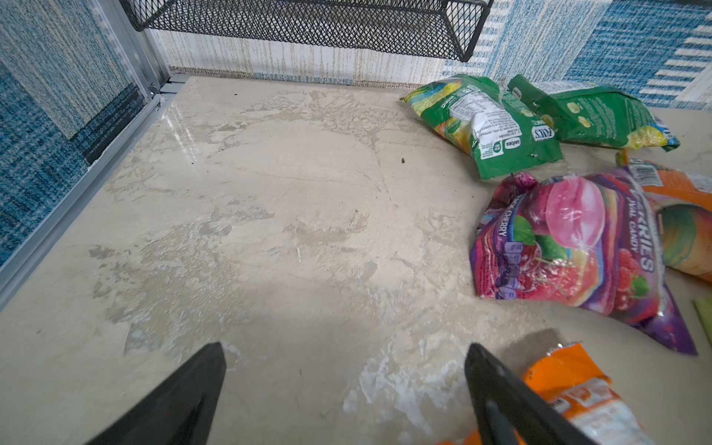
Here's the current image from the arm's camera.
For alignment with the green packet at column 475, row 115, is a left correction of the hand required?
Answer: Nope
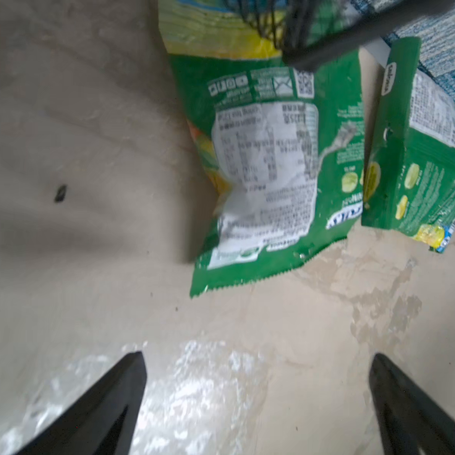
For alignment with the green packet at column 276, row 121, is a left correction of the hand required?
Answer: Nope
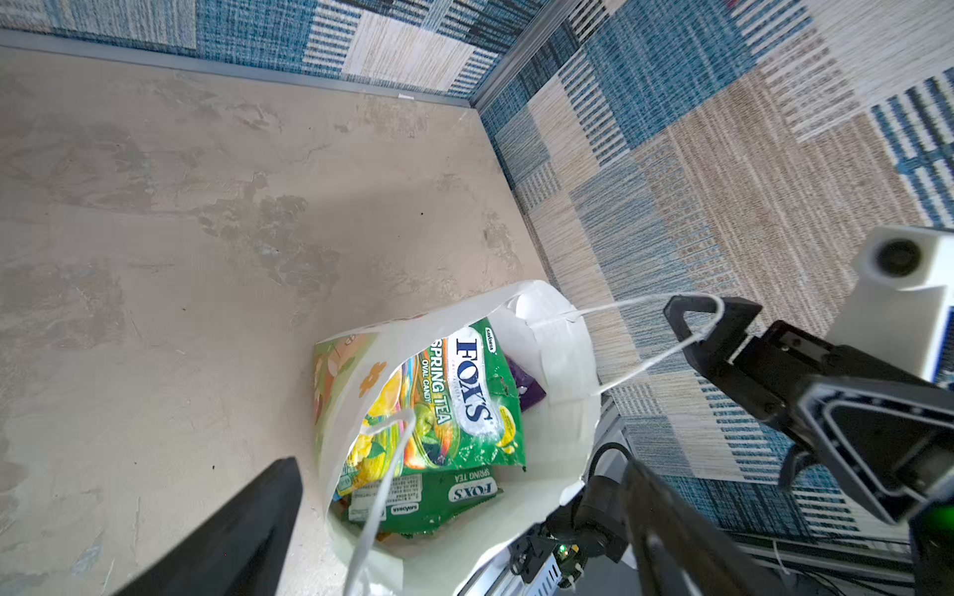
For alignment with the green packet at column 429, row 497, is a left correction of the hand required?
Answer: Yep
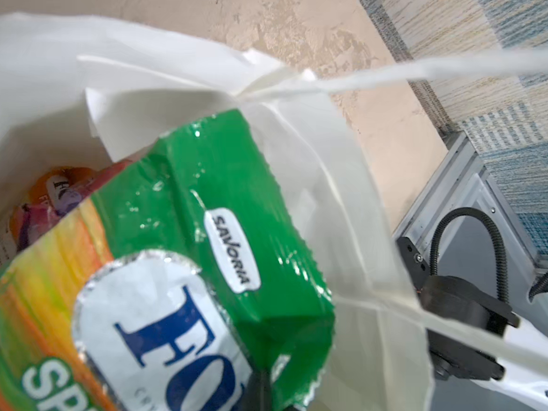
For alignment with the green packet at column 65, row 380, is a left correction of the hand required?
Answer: Yep
